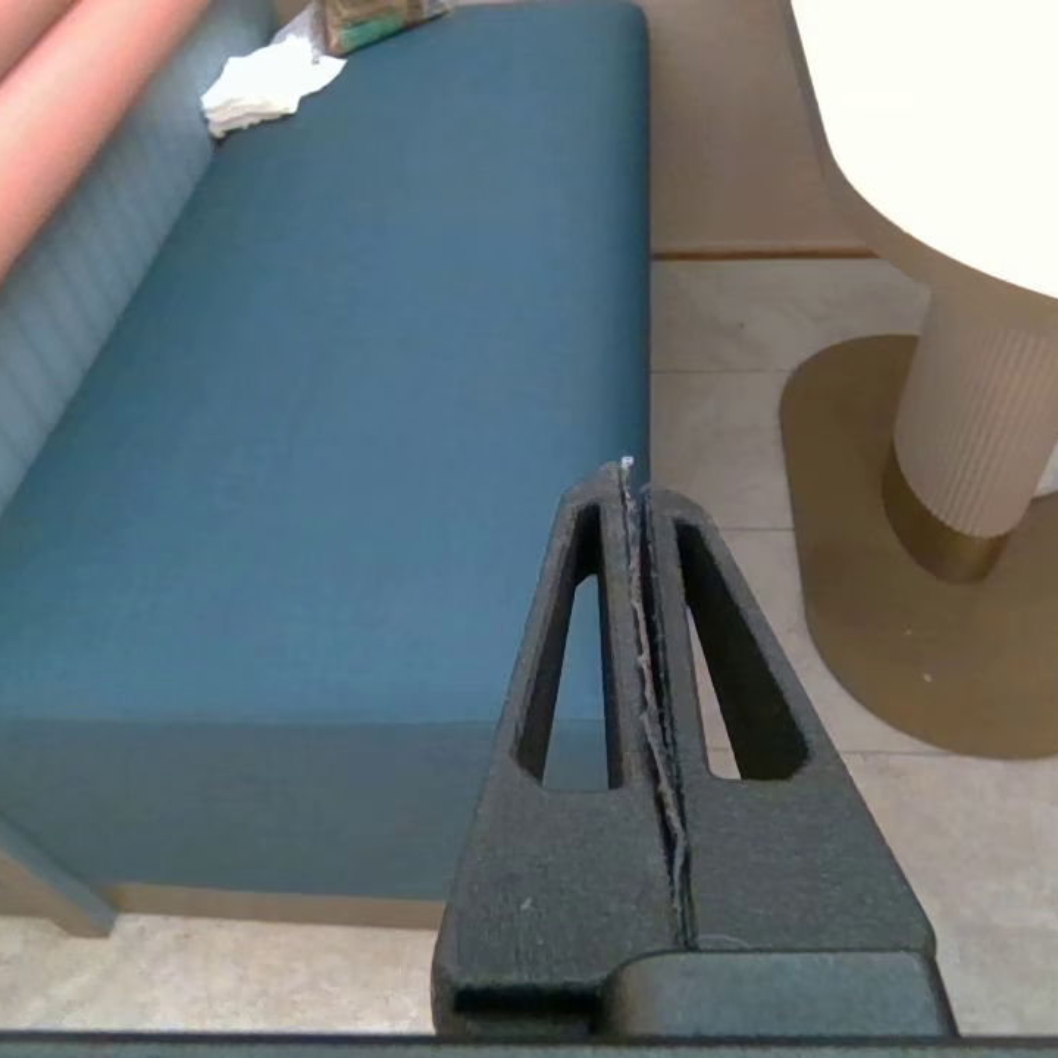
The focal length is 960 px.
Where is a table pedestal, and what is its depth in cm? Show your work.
Position in the image: (970, 614)
Endpoints: (923, 334), (997, 755)
Size in pixels = √((997 - 923)² + (755 - 334)²) = 427 px
Physical size ≈ 46.3 cm
Distance = focal length × physical size / size in pixels = 960 × 46.3 / 427 = 104.1 cm
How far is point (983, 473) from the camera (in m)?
1.033
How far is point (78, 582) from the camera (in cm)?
66.4
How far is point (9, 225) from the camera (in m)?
0.648
